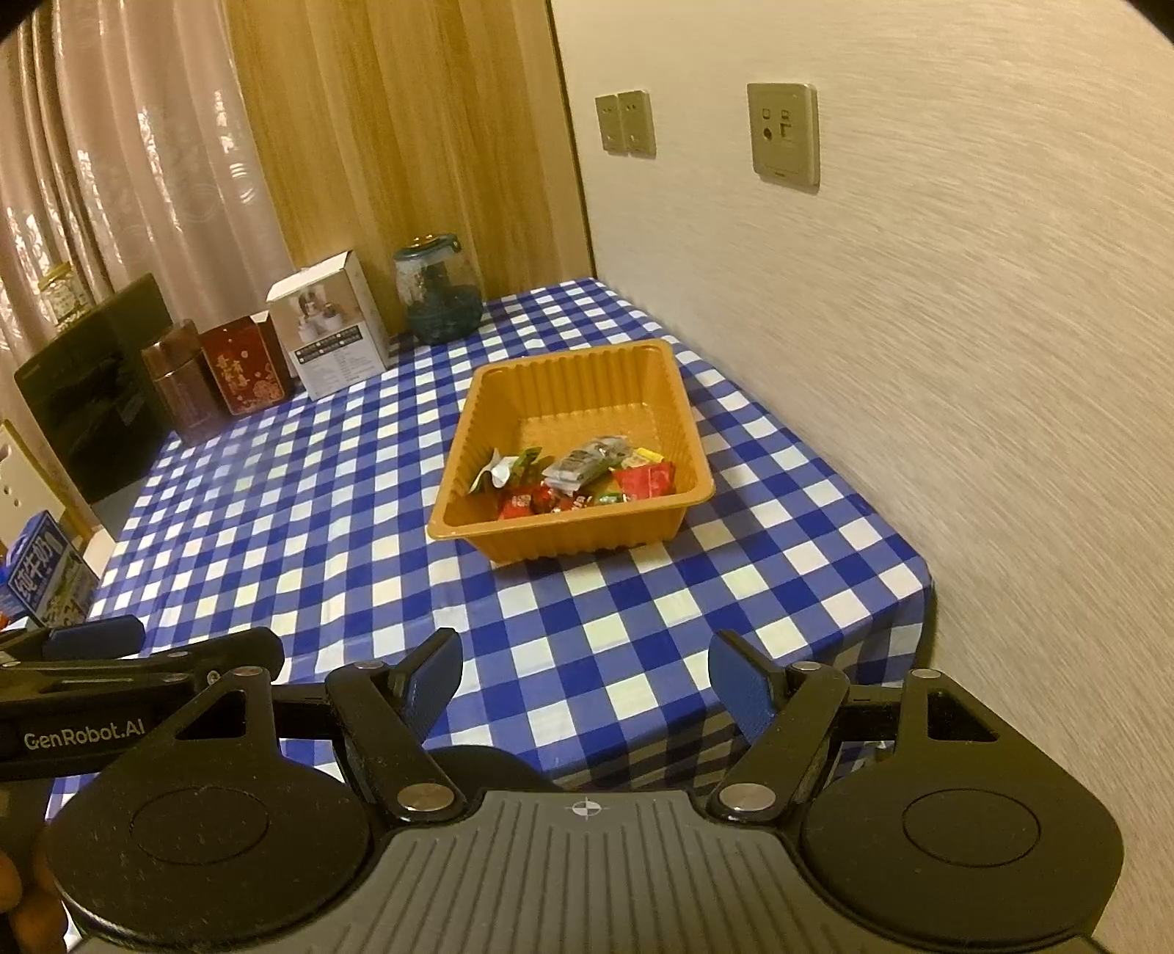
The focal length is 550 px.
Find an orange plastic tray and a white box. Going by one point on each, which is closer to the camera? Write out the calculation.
Orange plastic tray: pixel (552, 402), depth ≈ 60.3 cm
White box: pixel (323, 312), depth ≈ 70.2 cm
Depths: 60.3 < 70.2
Closer to the camera: orange plastic tray
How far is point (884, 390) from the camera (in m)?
0.371
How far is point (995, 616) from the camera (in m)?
0.310
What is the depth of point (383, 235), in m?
0.782
